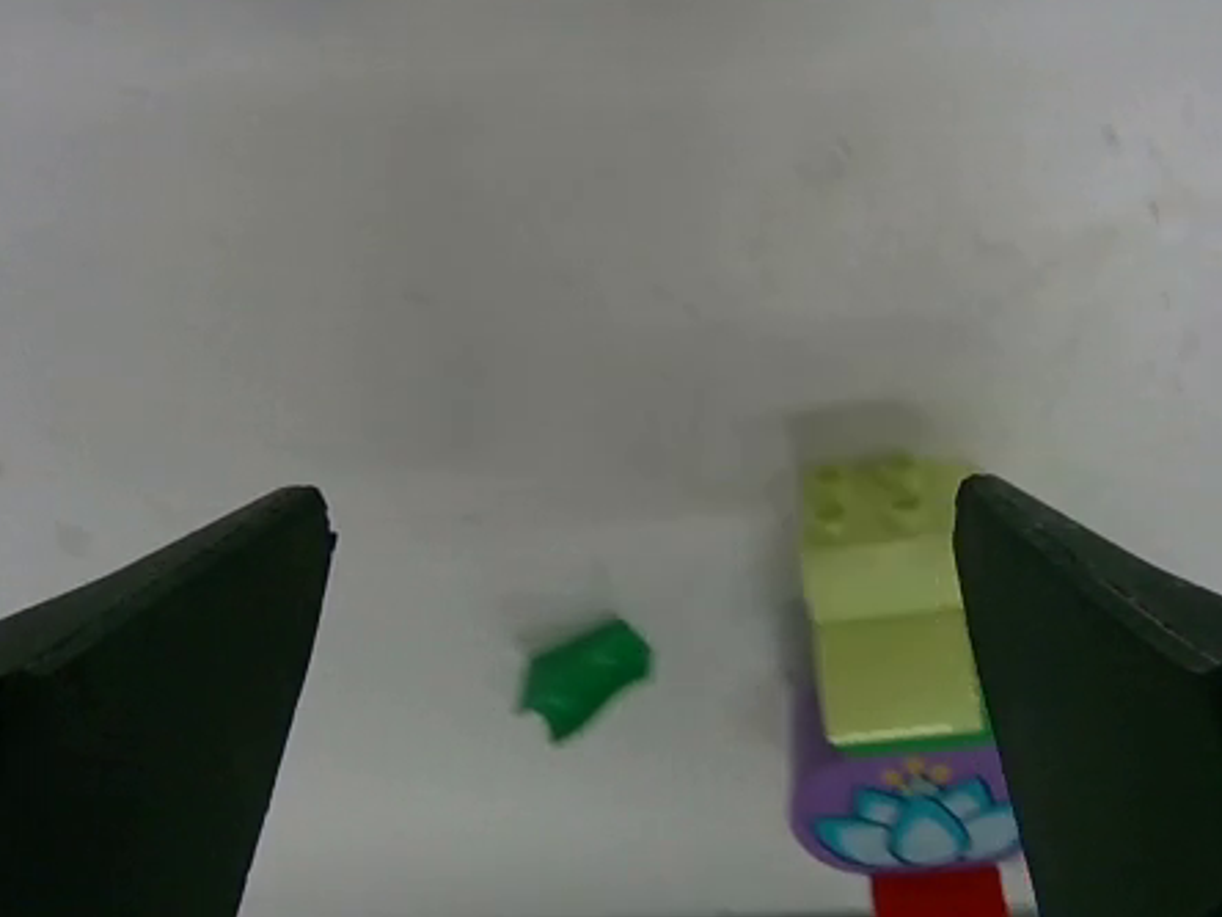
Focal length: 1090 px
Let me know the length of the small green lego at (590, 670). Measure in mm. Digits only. 35
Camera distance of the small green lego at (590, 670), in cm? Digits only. 28.4
